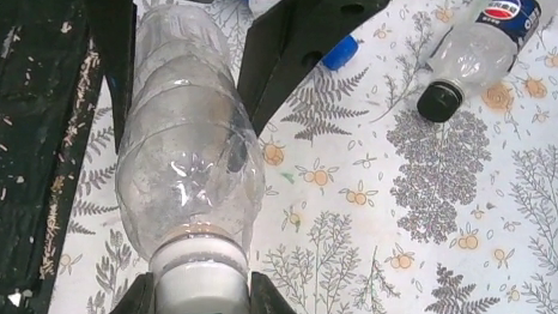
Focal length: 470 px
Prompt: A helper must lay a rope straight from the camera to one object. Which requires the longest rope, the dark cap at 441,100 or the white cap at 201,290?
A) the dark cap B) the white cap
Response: A

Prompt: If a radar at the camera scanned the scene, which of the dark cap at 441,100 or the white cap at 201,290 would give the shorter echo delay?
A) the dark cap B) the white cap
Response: B

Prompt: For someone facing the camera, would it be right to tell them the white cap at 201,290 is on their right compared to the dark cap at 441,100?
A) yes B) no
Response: A

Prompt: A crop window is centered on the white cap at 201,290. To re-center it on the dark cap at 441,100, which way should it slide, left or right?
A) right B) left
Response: A

